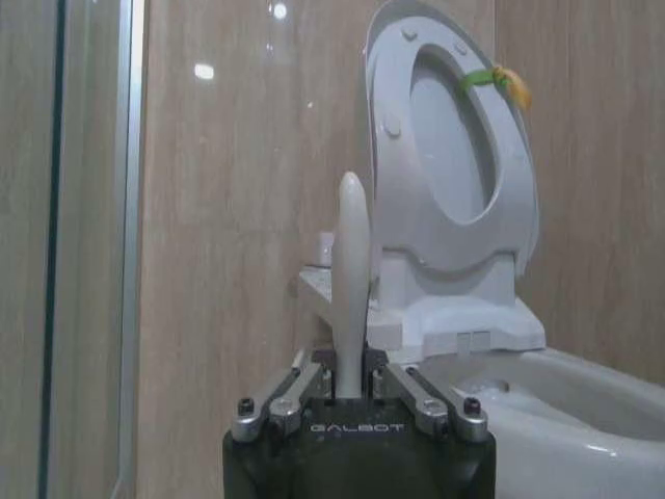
(1) The spot at x=494, y=34 — depth?
Solution: The distance from the camera to the spot at x=494, y=34 is 1.22 meters.
(2) The spot at x=241, y=105 — depth?
Solution: The distance from the camera to the spot at x=241, y=105 is 0.84 meters.
(3) The spot at x=584, y=239 — depth?
Solution: The distance from the camera to the spot at x=584, y=239 is 0.91 meters.
(4) The spot at x=307, y=213 — depth?
Solution: The distance from the camera to the spot at x=307, y=213 is 0.90 meters.
(5) The spot at x=303, y=251 — depth?
Solution: The distance from the camera to the spot at x=303, y=251 is 0.89 meters.
(6) The spot at x=182, y=86 — depth?
Solution: The distance from the camera to the spot at x=182, y=86 is 0.79 meters.
